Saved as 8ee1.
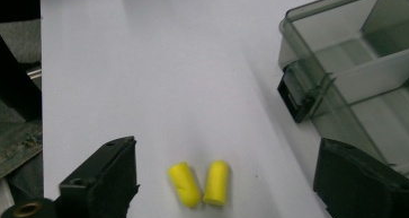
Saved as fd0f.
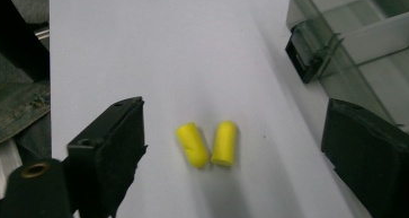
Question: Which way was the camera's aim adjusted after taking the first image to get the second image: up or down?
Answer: down

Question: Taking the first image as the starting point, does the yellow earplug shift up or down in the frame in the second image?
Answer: up

